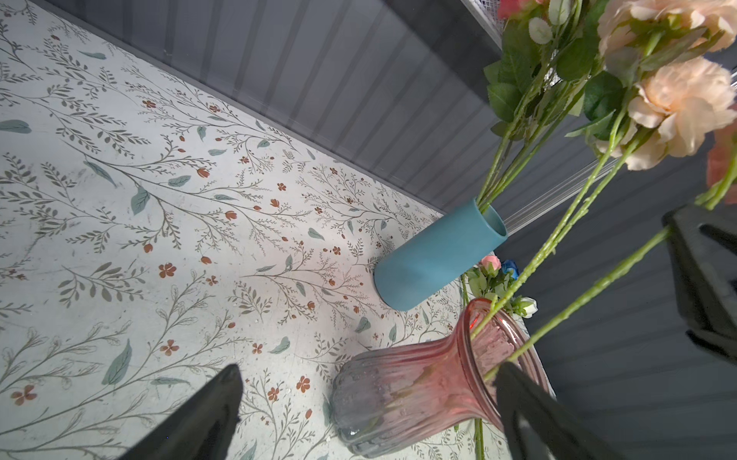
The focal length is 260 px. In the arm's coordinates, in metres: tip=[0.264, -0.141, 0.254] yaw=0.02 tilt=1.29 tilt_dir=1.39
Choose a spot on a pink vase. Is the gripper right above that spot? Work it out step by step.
Pink vase: pixel (408, 390)
Going straight down, the gripper lands at: (218, 445)
Gap right in the picture: about 0.128 m
Gap up in the picture: about 0.035 m
Picture right, in the arm's axes = (cos(yaw), sin(yaw)) = (cos(0.02), sin(0.02)) = (1.000, 0.020)
Picture up, in the arm's axes = (-sin(yaw), cos(yaw)) = (-0.020, 1.000)
Move = gap right * picture right + gap up * picture up = 0.128 * (1.000, 0.020) + 0.035 * (-0.020, 1.000) = (0.127, 0.038) m
New position = tip + move = (0.264, -0.141) + (0.127, 0.038) = (0.391, -0.103) m
Length of the move = sqrt(0.127^2 + 0.038^2) = 0.133 m
Lined up (within 0.02 m)? 0.133 >= 0.02, so no
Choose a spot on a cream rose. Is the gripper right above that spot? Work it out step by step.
Cream rose: pixel (669, 93)
Going straight down, the gripper lands at: (218, 445)
Gap right in the picture: about 0.155 m
Gap up in the picture: about 0.162 m
Picture right, in the arm's axes = (cos(yaw), sin(yaw)) = (cos(0.02), sin(0.02)) = (1.000, 0.020)
Picture up, in the arm's axes = (-sin(yaw), cos(yaw)) = (-0.020, 1.000)
Move = gap right * picture right + gap up * picture up = 0.155 * (1.000, 0.020) + 0.162 * (-0.020, 1.000) = (0.152, 0.165) m
New position = tip + move = (0.264, -0.141) + (0.152, 0.165) = (0.416, 0.024) m
Length of the move = sqrt(0.152^2 + 0.165^2) = 0.224 m
Lined up (within 0.02 m)? 0.224 >= 0.02, so no
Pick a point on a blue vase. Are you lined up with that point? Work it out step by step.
Blue vase: pixel (415, 270)
Going straight down, the gripper lands at: (218, 445)
Gap right in the picture: about 0.192 m
Gap up in the picture: about 0.203 m
Picture right, in the arm's axes = (cos(yaw), sin(yaw)) = (cos(0.02), sin(0.02)) = (1.000, 0.020)
Picture up, in the arm's axes = (-sin(yaw), cos(yaw)) = (-0.020, 1.000)
Move = gap right * picture right + gap up * picture up = 0.192 * (1.000, 0.020) + 0.203 * (-0.020, 1.000) = (0.188, 0.207) m
New position = tip + move = (0.264, -0.141) + (0.188, 0.207) = (0.452, 0.066) m
Length of the move = sqrt(0.188^2 + 0.207^2) = 0.280 m
Lined up (within 0.02 m)? 0.280 >= 0.02, so no
